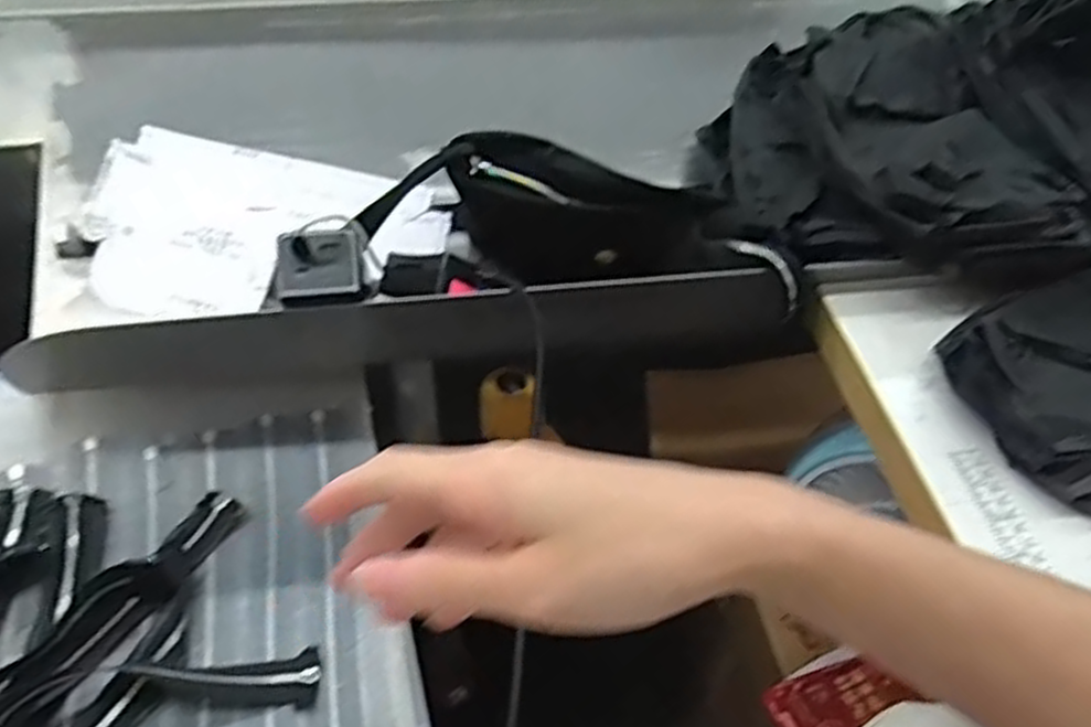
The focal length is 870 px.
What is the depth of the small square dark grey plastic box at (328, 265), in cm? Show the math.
Edges: (270, 284), (372, 285)
Physical span ≈ 6.6 cm
Span in pixels = √((372 - 270)² + (285 - 284)²) = 102 px
Depth = focal length · physical span / span in pixels = 870 · 6.6 / 102 = 56.3 cm
